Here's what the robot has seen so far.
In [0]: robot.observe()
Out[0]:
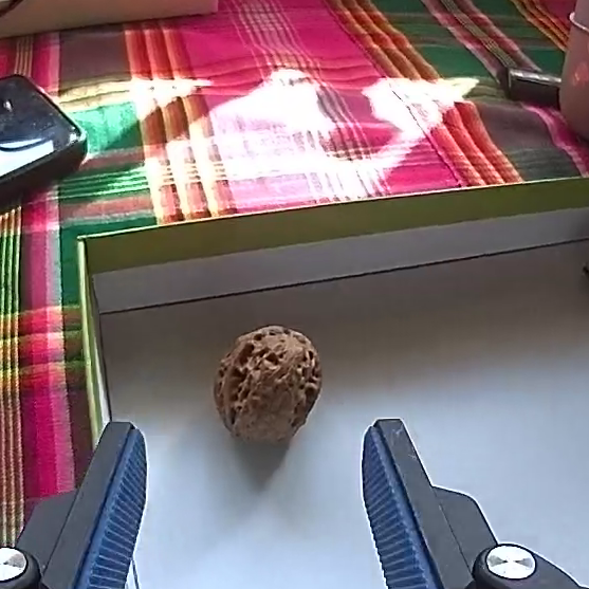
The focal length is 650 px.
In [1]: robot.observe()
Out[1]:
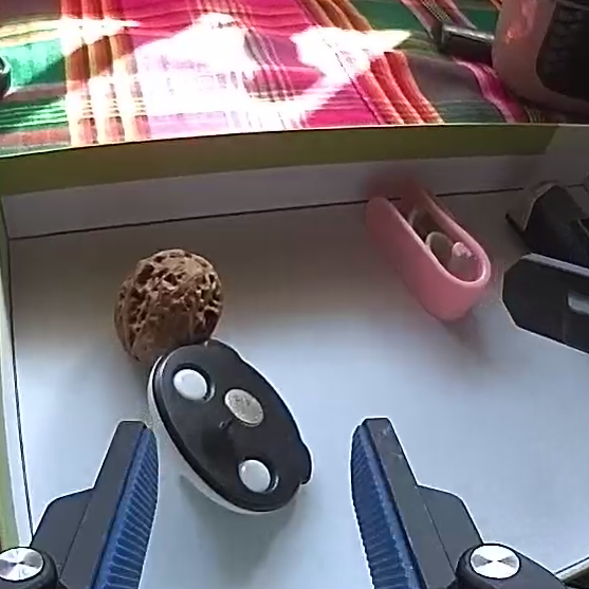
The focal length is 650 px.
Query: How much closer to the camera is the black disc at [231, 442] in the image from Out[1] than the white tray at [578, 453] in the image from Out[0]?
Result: 3.2 centimetres
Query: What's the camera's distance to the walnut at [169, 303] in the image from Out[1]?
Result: approximately 16.0 centimetres
